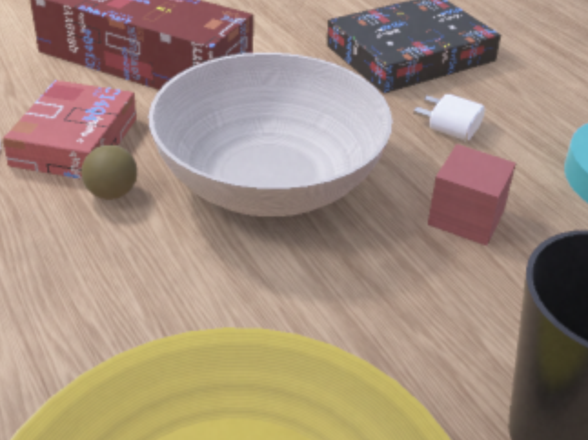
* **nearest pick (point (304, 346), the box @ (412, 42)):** Point (304, 346)
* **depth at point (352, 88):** 63.4 cm
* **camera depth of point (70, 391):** 45.1 cm
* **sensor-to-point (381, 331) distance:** 51.3 cm
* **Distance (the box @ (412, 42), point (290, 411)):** 40.1 cm
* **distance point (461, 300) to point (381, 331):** 6.1 cm
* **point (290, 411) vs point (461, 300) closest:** Point (290, 411)
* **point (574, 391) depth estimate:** 38.4 cm
